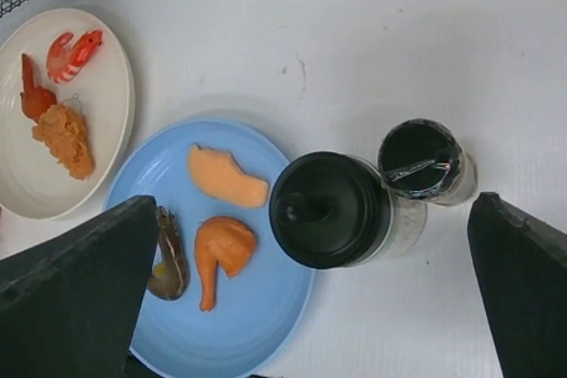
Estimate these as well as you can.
fingertips → the small dark-capped bottle located at (424, 161)	130 mm
